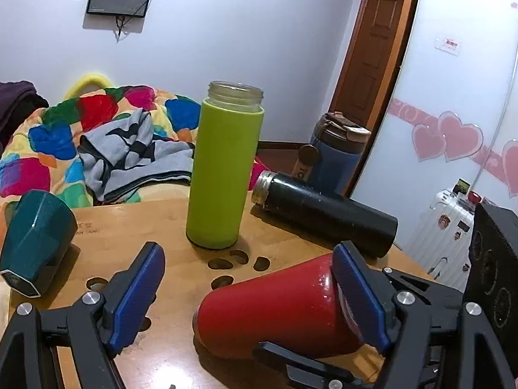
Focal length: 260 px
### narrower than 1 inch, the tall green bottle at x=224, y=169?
nope

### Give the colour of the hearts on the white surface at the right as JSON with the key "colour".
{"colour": "pink"}

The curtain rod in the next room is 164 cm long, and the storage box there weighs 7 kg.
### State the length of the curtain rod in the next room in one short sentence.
The curtain rod is 164 cm long.

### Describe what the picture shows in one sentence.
A robot gripper reaches over a wooden table holding several bottles and cups, including a red one lying on its side, with a bed with a colourful cover behind it.

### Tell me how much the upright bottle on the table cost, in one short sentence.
I can't tell its price from the photo.

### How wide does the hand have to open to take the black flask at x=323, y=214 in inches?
2.3 inches

